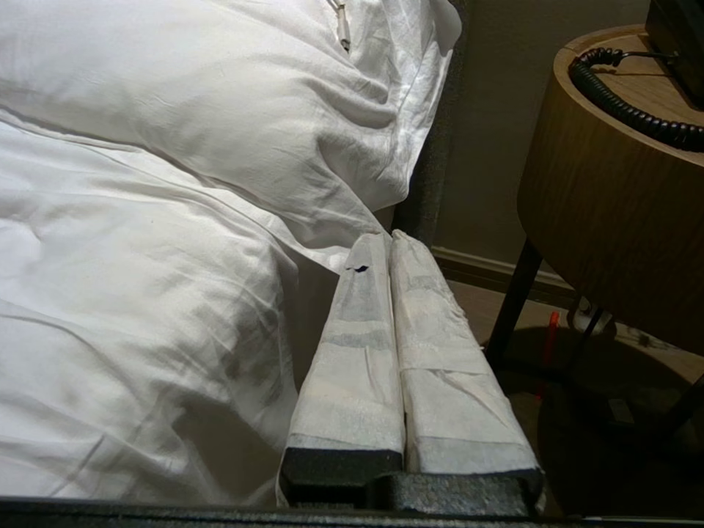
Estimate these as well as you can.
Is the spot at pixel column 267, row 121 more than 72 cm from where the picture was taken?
no

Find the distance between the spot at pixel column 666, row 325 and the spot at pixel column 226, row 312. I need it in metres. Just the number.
0.358

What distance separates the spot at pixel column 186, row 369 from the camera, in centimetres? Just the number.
25.0

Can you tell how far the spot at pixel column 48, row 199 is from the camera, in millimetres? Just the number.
301

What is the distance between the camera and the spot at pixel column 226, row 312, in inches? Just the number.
11.1

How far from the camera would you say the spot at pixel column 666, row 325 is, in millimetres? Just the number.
399

